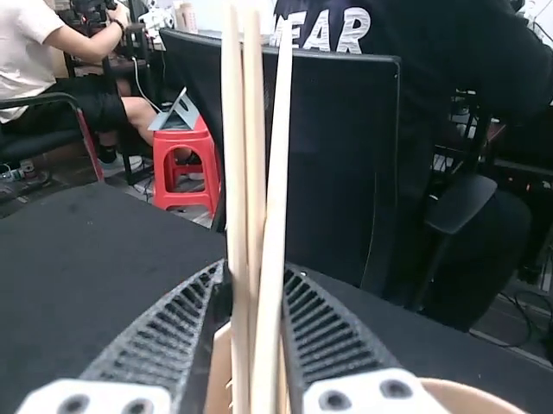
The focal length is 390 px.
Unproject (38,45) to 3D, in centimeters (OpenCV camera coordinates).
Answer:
(-98.6, -65.2, 156.3)

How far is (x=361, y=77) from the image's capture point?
0.475 metres

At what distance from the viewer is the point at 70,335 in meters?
0.379

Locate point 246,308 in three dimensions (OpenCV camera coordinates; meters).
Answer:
(-0.013, 0.034, 0.131)

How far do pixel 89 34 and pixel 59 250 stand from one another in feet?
5.406

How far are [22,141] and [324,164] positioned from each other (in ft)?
5.506

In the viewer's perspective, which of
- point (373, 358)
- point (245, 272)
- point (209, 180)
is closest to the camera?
point (373, 358)

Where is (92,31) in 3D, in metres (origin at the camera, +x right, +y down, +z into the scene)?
(-0.872, -0.805, 1.785)

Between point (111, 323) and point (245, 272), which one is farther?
point (111, 323)

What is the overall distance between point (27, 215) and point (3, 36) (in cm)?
131.7

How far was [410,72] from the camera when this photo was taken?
0.543 meters

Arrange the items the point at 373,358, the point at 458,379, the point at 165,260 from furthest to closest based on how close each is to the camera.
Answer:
the point at 165,260 → the point at 458,379 → the point at 373,358

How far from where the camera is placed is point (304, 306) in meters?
0.106

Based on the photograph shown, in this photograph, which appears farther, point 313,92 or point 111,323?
point 313,92

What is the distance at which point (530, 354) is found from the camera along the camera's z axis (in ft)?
3.900

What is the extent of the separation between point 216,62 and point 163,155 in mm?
1168

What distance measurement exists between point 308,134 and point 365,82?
146 mm

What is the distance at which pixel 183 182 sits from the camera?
1967 mm

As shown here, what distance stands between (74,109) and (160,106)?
0.433 meters

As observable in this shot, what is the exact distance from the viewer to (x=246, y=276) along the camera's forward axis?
132 millimetres

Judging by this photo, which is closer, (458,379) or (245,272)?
(245,272)

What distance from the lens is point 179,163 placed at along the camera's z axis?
74.77 inches

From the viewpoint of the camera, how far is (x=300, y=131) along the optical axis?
61.1 cm
